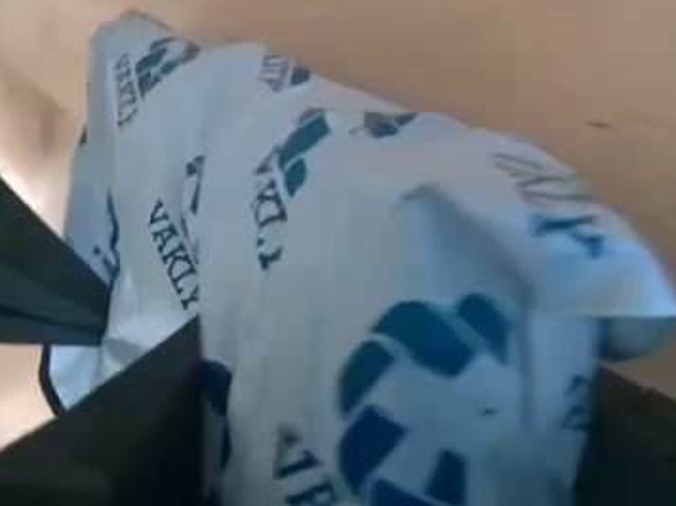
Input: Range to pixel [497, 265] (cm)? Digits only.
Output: 7.2
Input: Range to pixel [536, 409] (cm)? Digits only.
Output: 7.3
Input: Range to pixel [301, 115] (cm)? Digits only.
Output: 9.8
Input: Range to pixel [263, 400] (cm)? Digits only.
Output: 7.8
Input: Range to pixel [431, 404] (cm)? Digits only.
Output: 7.1
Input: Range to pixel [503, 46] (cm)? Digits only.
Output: 12.9
